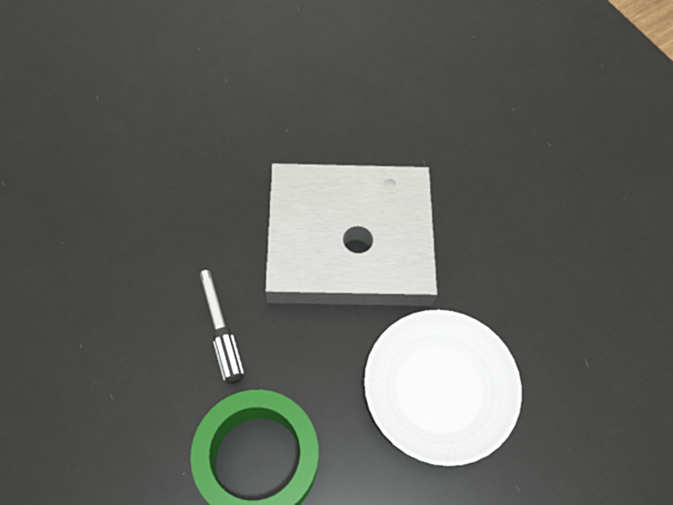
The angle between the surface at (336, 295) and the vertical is 2°.
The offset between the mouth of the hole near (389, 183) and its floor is 4mm.
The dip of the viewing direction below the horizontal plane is 64°.
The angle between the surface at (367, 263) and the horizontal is 0°.
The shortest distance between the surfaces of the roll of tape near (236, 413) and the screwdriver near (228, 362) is 21mm.
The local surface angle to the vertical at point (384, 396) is 53°.
